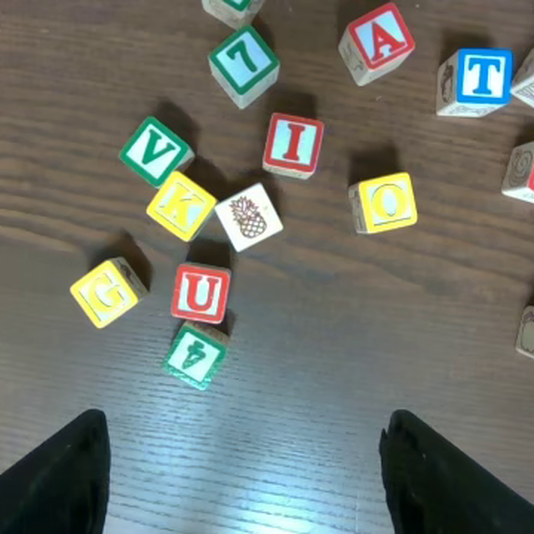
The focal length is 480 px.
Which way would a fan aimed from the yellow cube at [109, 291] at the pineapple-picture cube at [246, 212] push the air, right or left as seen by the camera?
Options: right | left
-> right
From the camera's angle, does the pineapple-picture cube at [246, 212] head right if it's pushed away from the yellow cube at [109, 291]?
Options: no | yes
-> yes
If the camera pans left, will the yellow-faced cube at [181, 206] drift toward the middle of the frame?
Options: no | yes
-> yes
